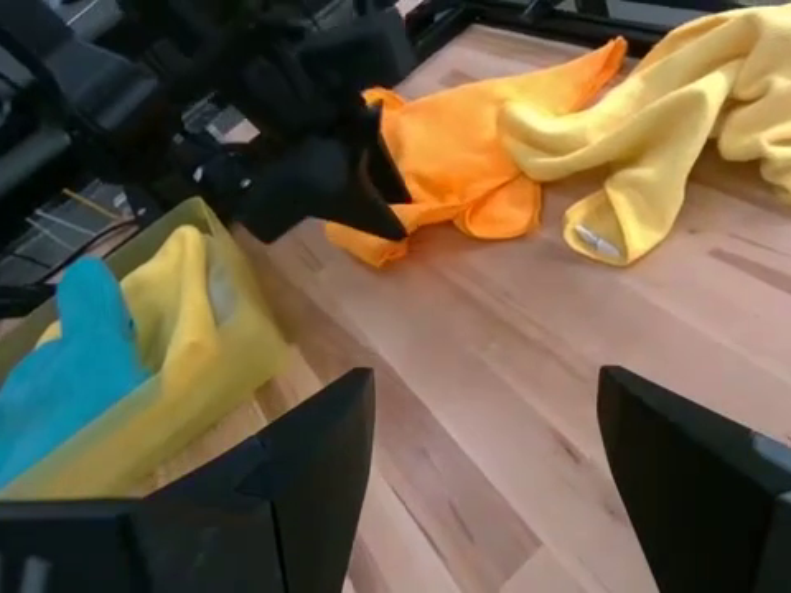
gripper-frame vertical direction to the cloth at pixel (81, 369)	Down
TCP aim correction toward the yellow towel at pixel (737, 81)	Right: 6.5 inches and up: 2.6 inches
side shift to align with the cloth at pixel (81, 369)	Left: 9.5 inches
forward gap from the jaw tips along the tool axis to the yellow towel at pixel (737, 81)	9.6 inches
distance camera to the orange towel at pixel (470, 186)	15.9 inches
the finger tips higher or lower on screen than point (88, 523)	Higher
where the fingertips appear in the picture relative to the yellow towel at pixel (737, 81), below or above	Below
